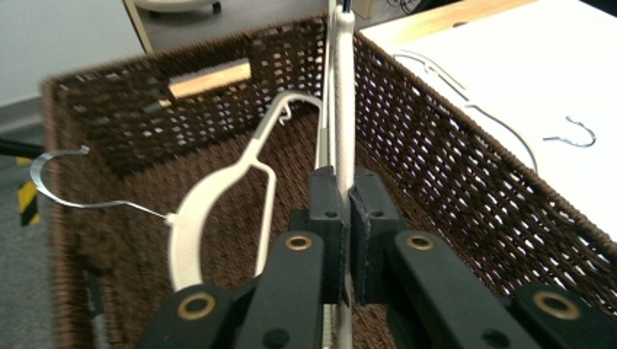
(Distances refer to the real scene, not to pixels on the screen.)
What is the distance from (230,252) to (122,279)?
0.087 meters

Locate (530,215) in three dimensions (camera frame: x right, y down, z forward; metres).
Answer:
(0.144, 0.027, 0.203)

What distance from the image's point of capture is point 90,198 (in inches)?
8.70

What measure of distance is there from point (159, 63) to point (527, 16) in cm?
64.6

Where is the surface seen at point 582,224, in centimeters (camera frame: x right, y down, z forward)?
(15.2, 2.8, 17.4)

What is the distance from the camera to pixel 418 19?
598 mm

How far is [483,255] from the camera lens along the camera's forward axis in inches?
10.18

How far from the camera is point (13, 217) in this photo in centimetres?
91.3

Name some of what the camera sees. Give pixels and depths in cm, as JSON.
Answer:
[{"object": "basket", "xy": [450, 146], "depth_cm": 24.4}]

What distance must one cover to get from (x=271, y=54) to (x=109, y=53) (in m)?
1.199

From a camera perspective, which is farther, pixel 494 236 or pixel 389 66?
pixel 389 66

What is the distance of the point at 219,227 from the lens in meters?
0.295

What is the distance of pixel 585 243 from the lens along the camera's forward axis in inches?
6.95

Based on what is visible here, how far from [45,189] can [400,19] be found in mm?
610

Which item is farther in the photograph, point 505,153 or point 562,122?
point 562,122

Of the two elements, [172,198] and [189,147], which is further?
[189,147]

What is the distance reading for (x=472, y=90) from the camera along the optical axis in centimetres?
44.0

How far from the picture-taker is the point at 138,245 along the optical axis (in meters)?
0.281
